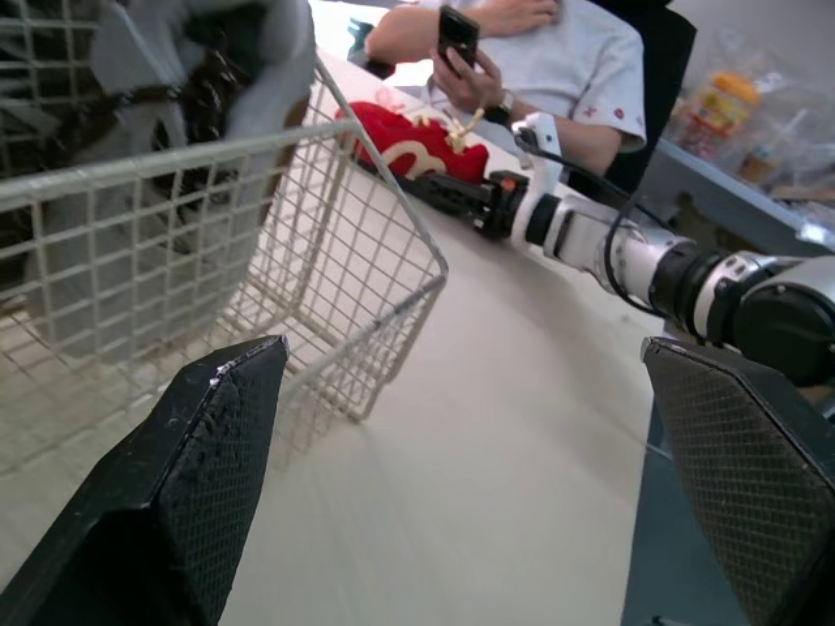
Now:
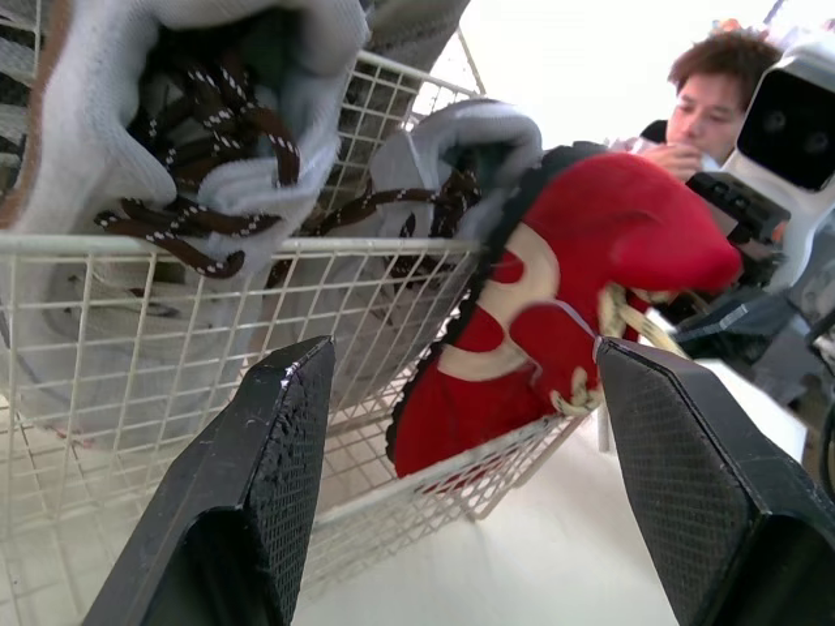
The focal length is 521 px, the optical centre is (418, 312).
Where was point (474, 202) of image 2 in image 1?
[236, 90]
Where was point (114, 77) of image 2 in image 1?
out of view
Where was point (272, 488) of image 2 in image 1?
on the gripper
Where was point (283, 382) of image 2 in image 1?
on the gripper
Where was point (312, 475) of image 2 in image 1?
on the gripper
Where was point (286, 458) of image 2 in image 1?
on the gripper
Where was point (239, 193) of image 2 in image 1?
out of view
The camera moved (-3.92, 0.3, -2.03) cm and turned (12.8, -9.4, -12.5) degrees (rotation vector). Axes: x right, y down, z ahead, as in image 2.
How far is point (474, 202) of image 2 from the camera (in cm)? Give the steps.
Same point in image 1: (236, 90)
Lens distortion: small
Without the rotation = (236, 90) rotated by (-12.8, 9.4, 12.5) degrees = (371, 201)
Parallax in x = 371 − 474 = -103 px
Pixels from centre = 371 − 418 = -47 px
Depth = (focal length × move right − pixels from centre × move ahead) / parallax = (521 × (-3.92) − (-47) × (-2.03)) / (-103) = (-2042.32 − 95.41) / (-103) = -2137.73 / (-103) = 20.8 cm
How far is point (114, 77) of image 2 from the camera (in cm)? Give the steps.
Same point in image 1: out of view, so can't triangulate
Depth ≈ 10.1 cm
